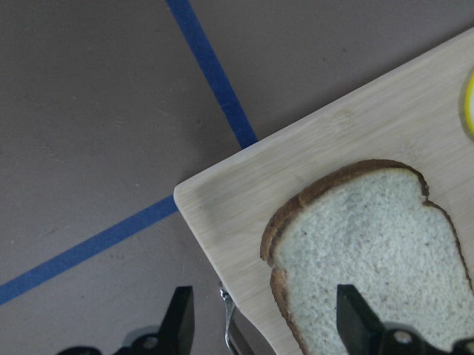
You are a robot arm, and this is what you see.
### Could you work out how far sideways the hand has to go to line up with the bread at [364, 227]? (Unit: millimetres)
right: 53 millimetres

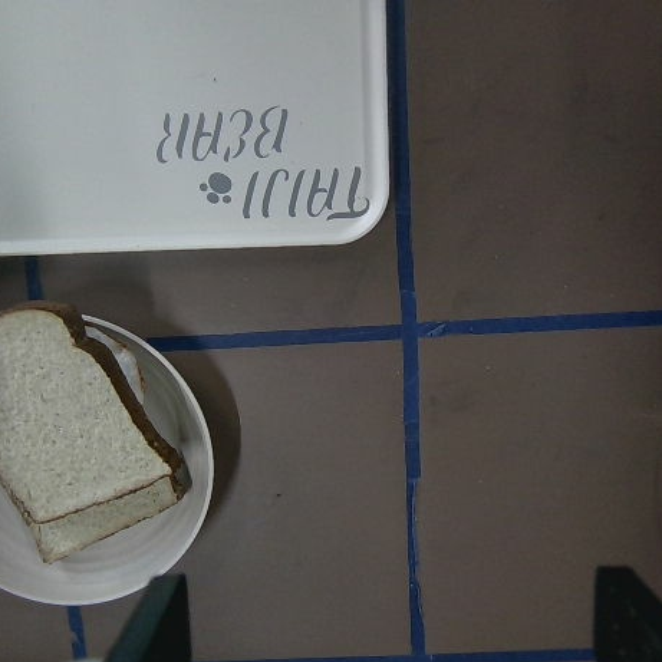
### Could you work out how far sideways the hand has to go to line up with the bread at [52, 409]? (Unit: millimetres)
left: 192 millimetres

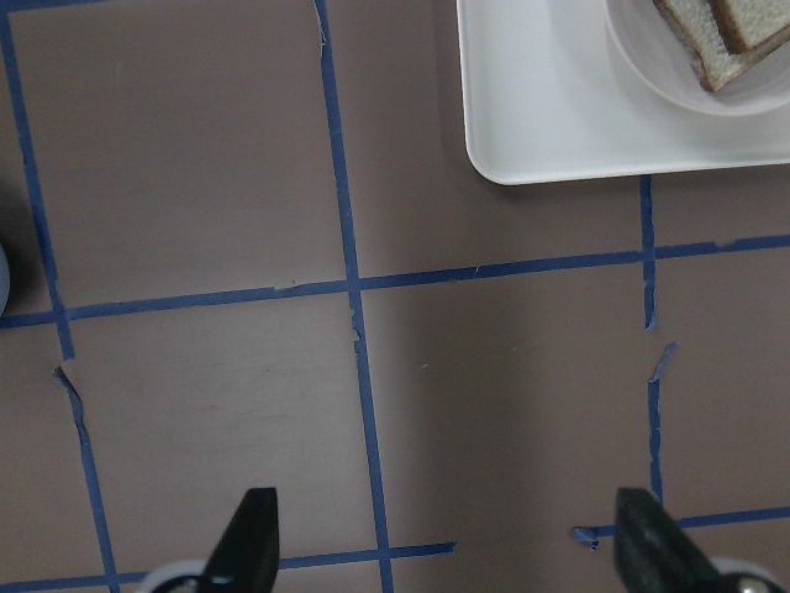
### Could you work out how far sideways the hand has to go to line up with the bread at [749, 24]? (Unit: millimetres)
right: 240 millimetres

